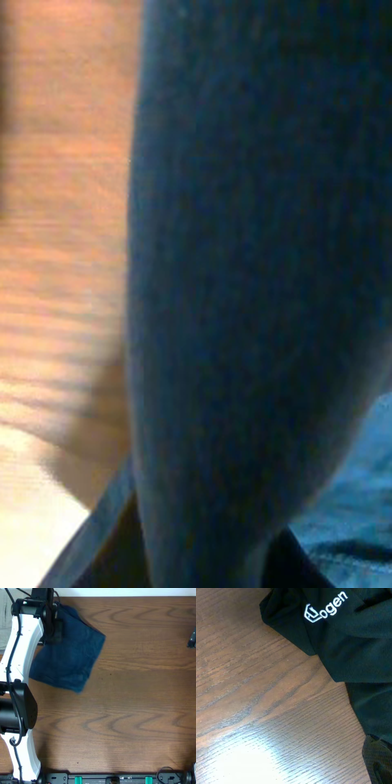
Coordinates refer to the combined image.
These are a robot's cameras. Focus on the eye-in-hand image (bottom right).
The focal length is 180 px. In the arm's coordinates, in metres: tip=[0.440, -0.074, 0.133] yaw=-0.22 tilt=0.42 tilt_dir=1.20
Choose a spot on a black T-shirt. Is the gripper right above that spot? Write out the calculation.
Black T-shirt: pixel (390, 659)
Spot straight below the gripper: (267, 710)
Gap right in the picture ≈ 0.144 m
Gap up in the picture ≈ 0.067 m
Picture right, in the arm's axes = (cos(yaw), sin(yaw)) = (cos(-0.22), sin(-0.22)) = (0.976, -0.218)
Picture up, in the arm's axes = (-sin(yaw), cos(yaw)) = (0.218, 0.976)
Move = gap right × picture right + gap up × picture up = 0.144 × (0.976, -0.218) + 0.067 × (0.218, 0.976) = (0.155, 0.034) m
Target = tip + move = (0.440, -0.074) + (0.155, 0.034) = (0.595, -0.040) m
Distance to move = √(0.155² + 0.034²) = 0.159 m
Lined up (within 0.02 m)? 0.159 ≥ 0.02, so no
